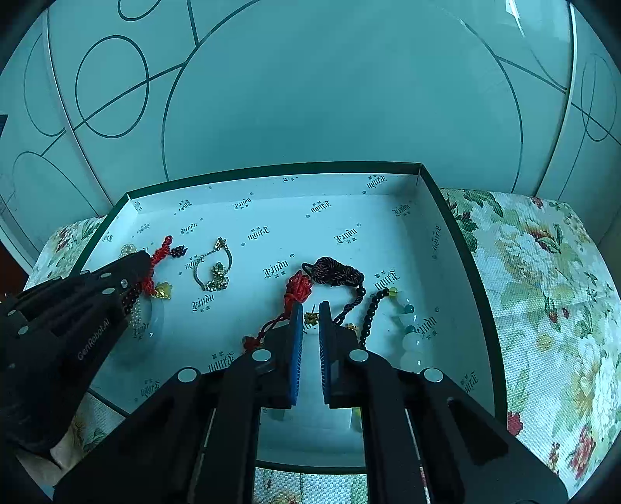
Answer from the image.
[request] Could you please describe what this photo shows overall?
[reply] A shallow, pale box with a dark rim holds several pieces of jewellery, including red and dark cords, pale beads and small gold-coloured parts. It rests on a floral cloth in front of a glossy panel decorated with curved lines. Dark gripper fingers reach in from the bottom of the view, with another dark device at the left.
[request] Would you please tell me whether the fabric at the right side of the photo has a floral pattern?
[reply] Yes, it does.
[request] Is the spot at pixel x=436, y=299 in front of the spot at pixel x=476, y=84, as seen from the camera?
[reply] Yes.
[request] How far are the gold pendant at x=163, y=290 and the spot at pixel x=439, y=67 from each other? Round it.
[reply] I get 33 centimetres.
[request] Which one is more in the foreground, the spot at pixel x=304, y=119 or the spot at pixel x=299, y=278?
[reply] The spot at pixel x=299, y=278, it seems.
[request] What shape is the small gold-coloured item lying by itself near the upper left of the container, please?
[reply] It is roughly ring-shaped, like a small open loop.
